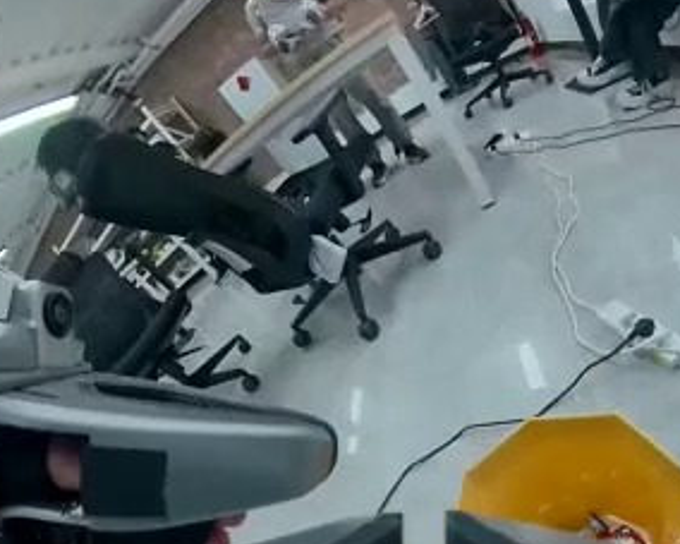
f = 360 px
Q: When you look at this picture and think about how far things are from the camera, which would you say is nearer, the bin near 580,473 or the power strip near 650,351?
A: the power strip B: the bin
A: B
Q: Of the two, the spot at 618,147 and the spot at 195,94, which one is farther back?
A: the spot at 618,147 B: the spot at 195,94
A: B
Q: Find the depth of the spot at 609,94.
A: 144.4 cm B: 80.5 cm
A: A
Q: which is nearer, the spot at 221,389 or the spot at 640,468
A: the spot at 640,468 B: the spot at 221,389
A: A
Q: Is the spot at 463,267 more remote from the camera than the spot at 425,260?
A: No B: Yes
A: A
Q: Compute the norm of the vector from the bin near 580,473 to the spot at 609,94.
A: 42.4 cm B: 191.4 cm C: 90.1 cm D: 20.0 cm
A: B
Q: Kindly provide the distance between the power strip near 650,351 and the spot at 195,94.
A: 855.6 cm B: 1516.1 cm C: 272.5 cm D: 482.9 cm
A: D
